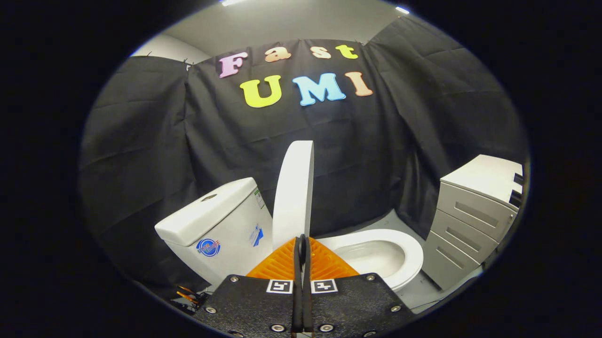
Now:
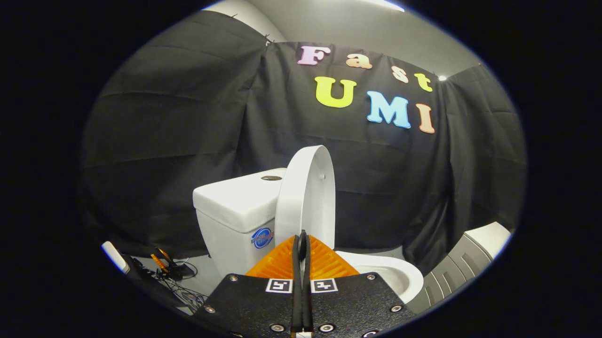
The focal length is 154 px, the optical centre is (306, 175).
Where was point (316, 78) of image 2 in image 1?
[241, 85]
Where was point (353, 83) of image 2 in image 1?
[277, 77]
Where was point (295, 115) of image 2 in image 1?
[232, 127]
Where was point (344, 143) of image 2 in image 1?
[288, 136]
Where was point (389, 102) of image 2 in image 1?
[317, 81]
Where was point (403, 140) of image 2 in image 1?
[344, 111]
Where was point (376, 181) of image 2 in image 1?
[334, 159]
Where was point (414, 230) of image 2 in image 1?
[397, 190]
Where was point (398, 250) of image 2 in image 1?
[392, 214]
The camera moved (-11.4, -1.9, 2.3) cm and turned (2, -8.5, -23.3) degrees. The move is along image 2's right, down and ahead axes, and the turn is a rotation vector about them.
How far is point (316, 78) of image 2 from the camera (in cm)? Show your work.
Match in image 1: (241, 85)
Lens distortion: too large to triangulate
Estimated depth ≈ 96.5 cm
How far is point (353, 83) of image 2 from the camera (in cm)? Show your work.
Match in image 1: (277, 77)
Lens distortion: too large to triangulate
Estimated depth ≈ 96.9 cm
